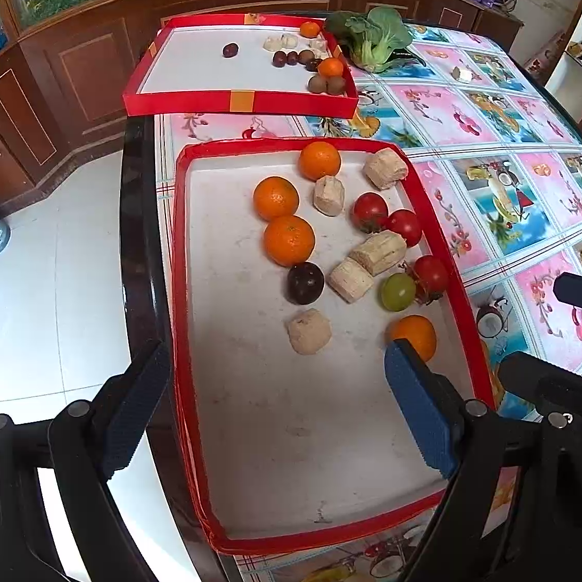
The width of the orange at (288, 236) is 36 mm.
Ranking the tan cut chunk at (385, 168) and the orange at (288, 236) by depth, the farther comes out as the tan cut chunk.
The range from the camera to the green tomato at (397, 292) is 215 mm.
